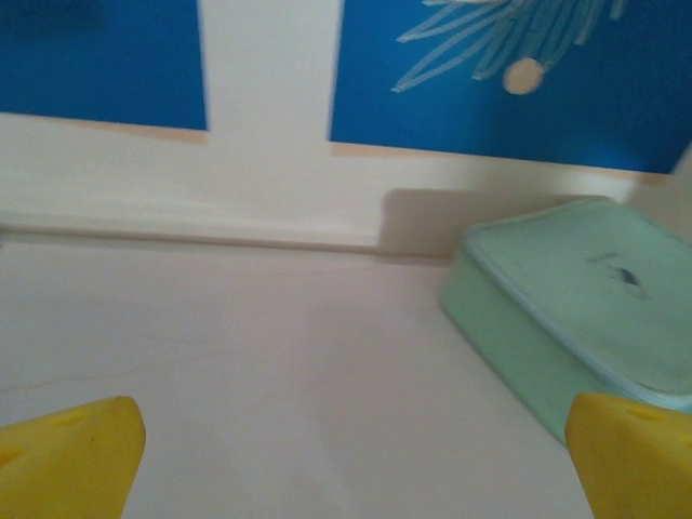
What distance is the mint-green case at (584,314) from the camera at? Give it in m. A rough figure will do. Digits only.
0.35
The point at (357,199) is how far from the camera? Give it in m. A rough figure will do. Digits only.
0.50
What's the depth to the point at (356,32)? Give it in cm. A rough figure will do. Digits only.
39
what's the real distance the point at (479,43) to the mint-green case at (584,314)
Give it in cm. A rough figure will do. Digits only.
26
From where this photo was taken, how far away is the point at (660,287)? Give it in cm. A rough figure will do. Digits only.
40
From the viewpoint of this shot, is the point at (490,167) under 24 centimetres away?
No.
